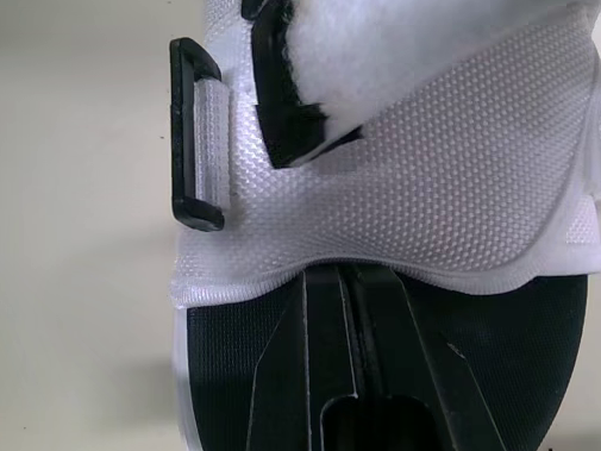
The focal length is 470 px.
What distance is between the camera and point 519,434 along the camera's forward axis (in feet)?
0.325

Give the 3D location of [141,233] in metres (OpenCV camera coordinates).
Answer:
(-0.040, 0.002, 0.116)

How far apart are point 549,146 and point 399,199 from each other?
0.035 metres

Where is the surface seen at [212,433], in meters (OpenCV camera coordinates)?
(-0.019, 0.045, 0.099)

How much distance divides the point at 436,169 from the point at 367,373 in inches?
1.65

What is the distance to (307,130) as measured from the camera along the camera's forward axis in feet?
0.241

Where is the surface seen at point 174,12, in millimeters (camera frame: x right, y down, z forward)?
(-39, -65, 143)

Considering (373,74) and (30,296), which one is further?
(30,296)

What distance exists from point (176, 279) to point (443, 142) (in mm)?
61

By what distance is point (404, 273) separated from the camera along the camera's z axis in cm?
8.9

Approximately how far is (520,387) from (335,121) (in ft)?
0.237

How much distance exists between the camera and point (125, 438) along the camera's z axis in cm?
10.0

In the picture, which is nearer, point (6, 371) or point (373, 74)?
point (373, 74)

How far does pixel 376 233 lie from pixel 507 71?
4.1cm

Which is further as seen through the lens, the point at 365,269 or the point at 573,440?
the point at 573,440

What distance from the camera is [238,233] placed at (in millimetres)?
89

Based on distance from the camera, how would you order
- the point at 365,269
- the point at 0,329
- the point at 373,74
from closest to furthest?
the point at 373,74 < the point at 365,269 < the point at 0,329

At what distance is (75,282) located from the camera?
4.36 inches

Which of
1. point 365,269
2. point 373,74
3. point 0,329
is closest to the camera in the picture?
point 373,74

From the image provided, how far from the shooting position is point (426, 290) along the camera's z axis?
0.094 m

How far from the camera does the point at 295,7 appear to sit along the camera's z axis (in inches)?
2.59

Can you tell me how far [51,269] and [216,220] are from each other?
0.056 meters

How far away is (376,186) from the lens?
0.281 ft
